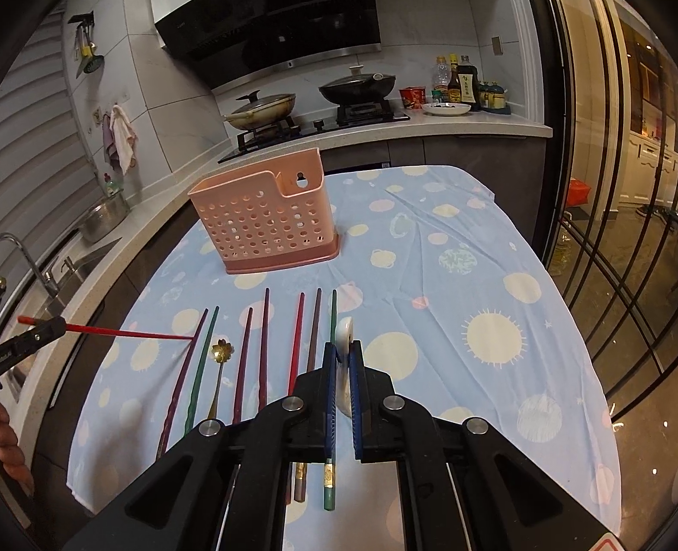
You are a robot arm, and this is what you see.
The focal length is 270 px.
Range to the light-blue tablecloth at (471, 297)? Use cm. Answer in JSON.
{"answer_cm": 27.4}
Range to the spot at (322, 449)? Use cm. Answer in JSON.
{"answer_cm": 6.0}
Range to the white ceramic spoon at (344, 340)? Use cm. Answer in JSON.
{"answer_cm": 12.5}
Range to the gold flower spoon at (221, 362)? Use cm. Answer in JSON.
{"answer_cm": 27.5}
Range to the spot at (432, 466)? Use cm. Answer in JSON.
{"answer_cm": 4.7}
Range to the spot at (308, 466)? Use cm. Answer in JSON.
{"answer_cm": 17.5}
